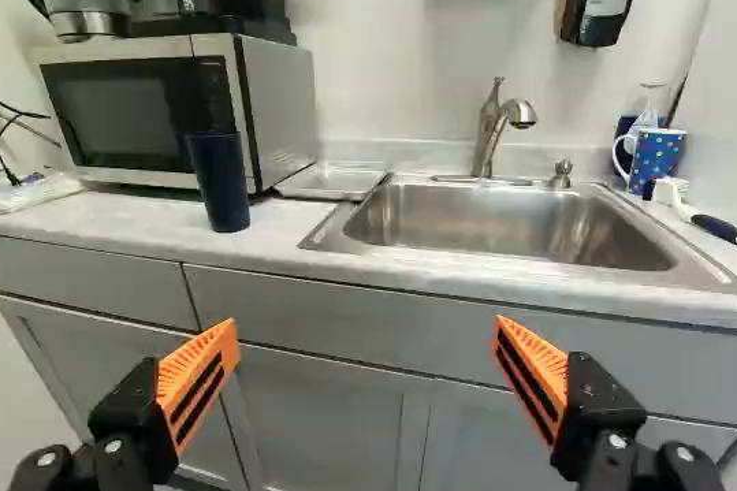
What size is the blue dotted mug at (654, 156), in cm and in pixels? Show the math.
Real size ≈ 12.4 cm
Edge pixels: (637, 127), (665, 176)
Size in the image = √((665 - 637)² + (176 - 127)²) = 56 px
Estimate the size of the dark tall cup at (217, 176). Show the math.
Real size ≈ 16.6 cm
Edge pixels: (211, 134), (225, 231)
Size in the image = √((225 - 211)² + (231 - 134)²) = 98 px
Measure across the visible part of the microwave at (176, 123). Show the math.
Real size ≈ 29.6 cm
Edge pixels: (172, 35), (179, 188)
Size in the image = √((179 - 172)² + (188 - 35)²) = 153 px
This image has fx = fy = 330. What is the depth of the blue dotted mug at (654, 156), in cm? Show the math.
Depth = focal length × real size / size in the image = 330 × 12.4 / 56 = 73.1 cm
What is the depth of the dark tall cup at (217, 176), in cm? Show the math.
Depth = focal length × real size / size in the image = 330 × 16.6 / 98 = 55.9 cm
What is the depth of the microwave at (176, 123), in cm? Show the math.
Depth = focal length × real size / size in the image = 330 × 29.6 / 153 = 63.8 cm
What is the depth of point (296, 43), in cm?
85.2
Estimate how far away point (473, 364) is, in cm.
51.1
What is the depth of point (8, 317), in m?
0.804
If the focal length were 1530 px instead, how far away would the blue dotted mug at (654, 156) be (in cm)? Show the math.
Depth = focal length × real size / size in the image = 1530 × 12.4 / 56 = 338.8 cm
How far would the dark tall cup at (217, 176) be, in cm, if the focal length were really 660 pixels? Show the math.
Depth = focal length × real size / size in the image = 660 × 16.6 / 98 = 111.8 cm
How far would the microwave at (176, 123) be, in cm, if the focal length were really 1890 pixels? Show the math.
Depth = focal length × real size / size in the image = 1890 × 29.6 / 153 = 365.6 cm
